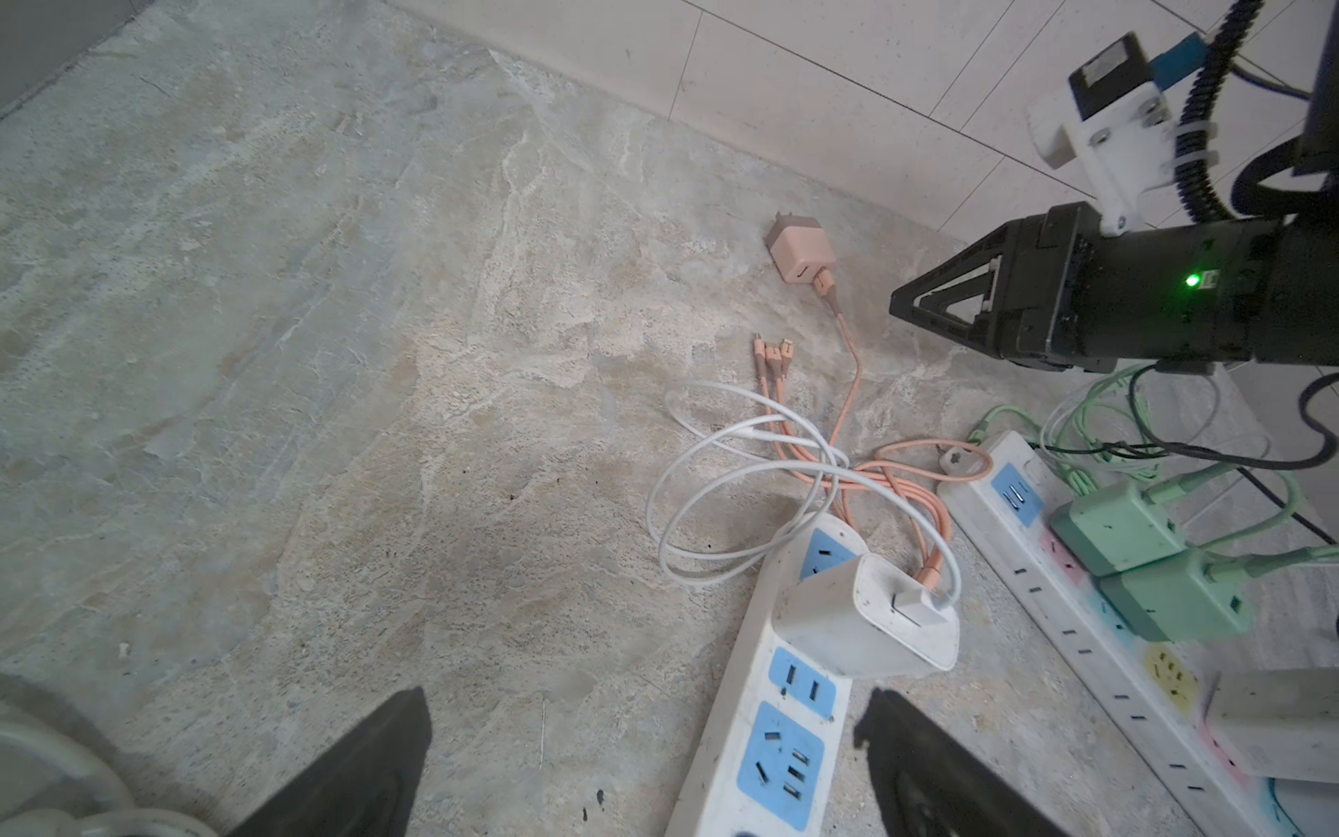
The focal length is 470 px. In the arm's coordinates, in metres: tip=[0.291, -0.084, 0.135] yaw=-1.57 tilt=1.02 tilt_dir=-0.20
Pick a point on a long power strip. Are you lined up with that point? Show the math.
Long power strip: at (1151, 681)
Spot straight below the gripper: (549, 728)
Offset right in the image ~ 0.354 m
Offset up in the image ~ 0.020 m
Image right, in the arm's axes = (cos(yaw), sin(yaw)) = (cos(-1.57), sin(-1.57)) = (0.001, -1.000)
Image up, in the arm's axes = (-sin(yaw), cos(yaw)) = (1.000, 0.001)
Move = offset right * image right + offset up * image up = 0.354 * (0.001, -1.000) + 0.020 * (1.000, 0.001) = (0.020, -0.354) m
Target = tip + move = (0.291, -0.084) + (0.020, -0.354) = (0.311, -0.438) m
Distance to move = sqrt(0.020**2 + (-0.354)**2) = 0.355 m
Lined up (within 0.02 m)? 0.355 >= 0.02, so no
